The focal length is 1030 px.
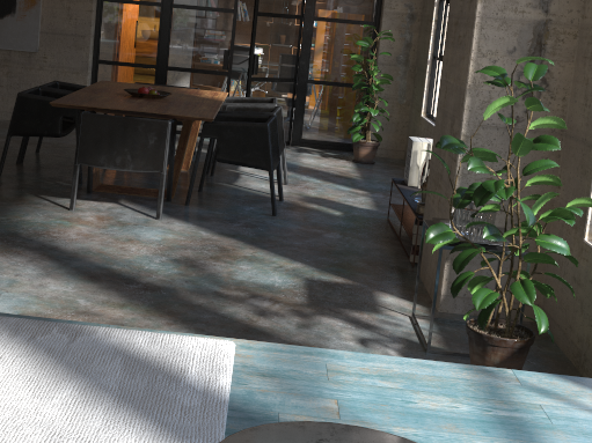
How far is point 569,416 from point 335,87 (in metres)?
9.21

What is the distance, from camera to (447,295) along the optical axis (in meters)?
6.08

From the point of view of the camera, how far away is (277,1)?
465 inches

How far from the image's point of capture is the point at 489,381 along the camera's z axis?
367 centimetres

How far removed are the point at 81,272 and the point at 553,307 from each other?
2678mm

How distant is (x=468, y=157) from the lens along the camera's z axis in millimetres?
4852

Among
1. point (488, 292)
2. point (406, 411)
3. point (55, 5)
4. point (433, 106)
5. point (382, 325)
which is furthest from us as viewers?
point (55, 5)

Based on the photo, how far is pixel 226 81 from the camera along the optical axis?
12309 millimetres

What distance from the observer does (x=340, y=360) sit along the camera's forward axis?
3688 millimetres

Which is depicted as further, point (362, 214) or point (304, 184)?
point (304, 184)

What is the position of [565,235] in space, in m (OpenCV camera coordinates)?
(1.45, 0.07, 5.73)

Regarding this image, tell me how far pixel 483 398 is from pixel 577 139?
256 cm

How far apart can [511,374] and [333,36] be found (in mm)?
8896

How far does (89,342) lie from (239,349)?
0.53 metres

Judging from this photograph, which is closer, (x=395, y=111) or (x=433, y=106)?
(x=433, y=106)

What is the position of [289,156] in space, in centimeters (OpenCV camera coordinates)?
(-8, -73, 1155)

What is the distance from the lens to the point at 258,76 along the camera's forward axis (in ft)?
38.9

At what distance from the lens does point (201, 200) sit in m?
8.54

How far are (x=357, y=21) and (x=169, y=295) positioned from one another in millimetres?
7136

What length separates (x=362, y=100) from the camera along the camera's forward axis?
38.2ft

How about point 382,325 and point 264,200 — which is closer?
point 382,325

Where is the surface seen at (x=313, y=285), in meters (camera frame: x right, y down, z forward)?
(0.10, 0.38, 6.35)

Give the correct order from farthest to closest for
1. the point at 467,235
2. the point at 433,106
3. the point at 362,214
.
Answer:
the point at 433,106
the point at 362,214
the point at 467,235
